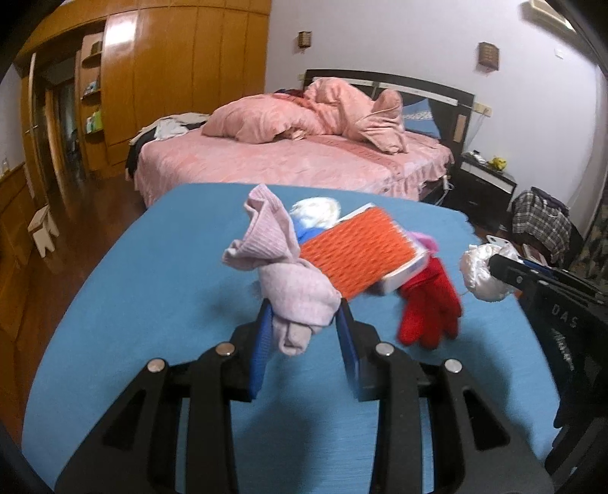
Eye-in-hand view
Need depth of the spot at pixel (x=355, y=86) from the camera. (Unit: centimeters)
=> From where the picture was taken, the spot at pixel (x=355, y=86) is about 201.7 cm away.
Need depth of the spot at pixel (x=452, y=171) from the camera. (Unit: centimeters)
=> From where the picture was taken, the spot at pixel (x=452, y=171) is about 151.3 cm away.
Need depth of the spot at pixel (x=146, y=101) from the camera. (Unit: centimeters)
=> From where the picture was taken, the spot at pixel (x=146, y=101) is about 183.3 cm away.
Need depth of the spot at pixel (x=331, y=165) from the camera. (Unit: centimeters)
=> From where the picture was taken, the spot at pixel (x=331, y=165) is about 72.1 cm away.
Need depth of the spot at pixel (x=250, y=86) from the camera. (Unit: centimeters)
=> From where the picture was taken, the spot at pixel (x=250, y=86) is about 277.2 cm away.
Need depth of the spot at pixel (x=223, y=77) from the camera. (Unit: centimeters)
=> From where the picture was taken, the spot at pixel (x=223, y=77) is about 238.9 cm away.
